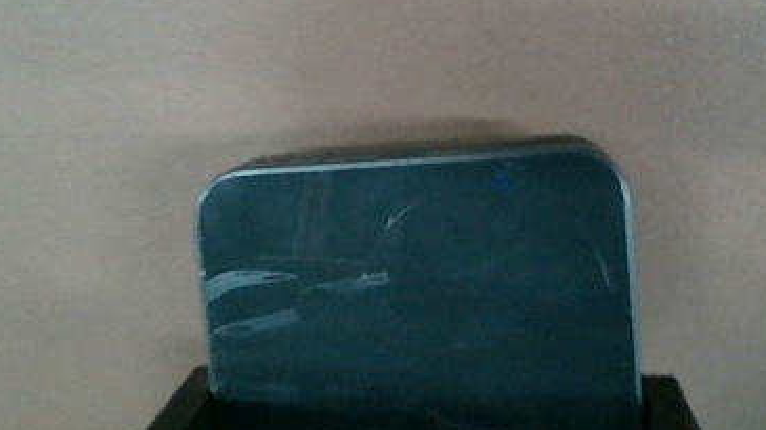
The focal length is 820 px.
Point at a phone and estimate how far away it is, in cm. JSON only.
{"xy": [422, 305], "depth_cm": 13.9}
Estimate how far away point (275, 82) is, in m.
0.161
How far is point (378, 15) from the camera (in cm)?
16.0
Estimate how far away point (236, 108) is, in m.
0.162
